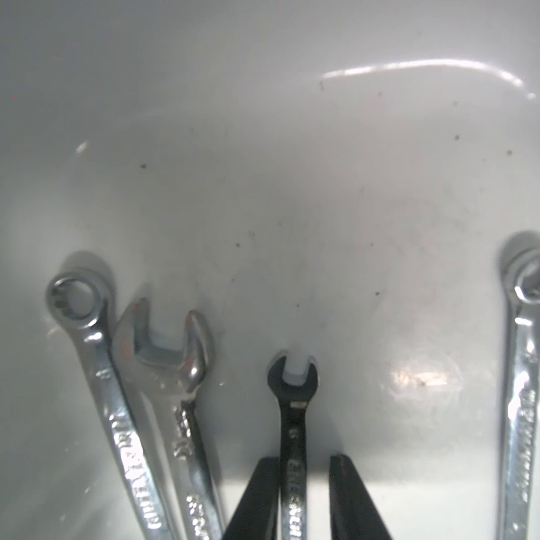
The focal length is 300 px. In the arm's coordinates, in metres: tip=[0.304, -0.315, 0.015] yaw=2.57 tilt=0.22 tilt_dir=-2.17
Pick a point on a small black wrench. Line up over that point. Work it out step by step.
Small black wrench: at (294, 421)
Where the gripper would land: (302, 460)
Offset right in the image ≈ -0.002 m
Offset up in the image ≈ 0.016 m
Image right, in the arm's axes = (cos(yaw), sin(yaw)) = (cos(2.57), sin(2.57)) = (-0.841, 0.541)
Image up, in the arm's axes = (-sin(yaw), cos(yaw)) = (-0.541, -0.841)
Move = offset right × image right + offset up × image up = -0.002 × (-0.841, 0.541) + 0.016 × (-0.541, -0.841) = (-0.007, -0.015) m
New position = tip + move = (0.304, -0.315) + (-0.007, -0.015) = (0.297, -0.330) m
Length of the move = √((-0.007)² + (-0.015)²) = 0.017 m
Lined up before moving (within 0.02 m)? 0.017 < 0.02, so yes
